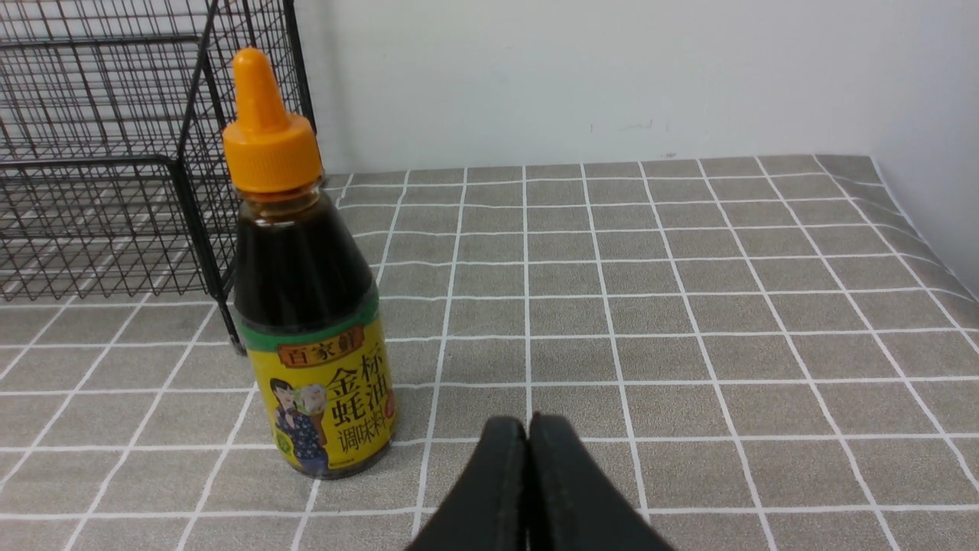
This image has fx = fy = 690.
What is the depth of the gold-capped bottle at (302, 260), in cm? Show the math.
Real span ~ 4.8 cm
Opposite edges: (235, 274), (358, 250)
Span in the image = sqrt((358 - 235)**2 + (274 - 250)**2) = 125 px
Distance = focal length * real span / span in the image = 690 * 4.8 / 125 = 26.5 cm
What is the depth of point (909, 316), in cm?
40.9
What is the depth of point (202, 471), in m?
0.328
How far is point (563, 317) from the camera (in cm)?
41.8
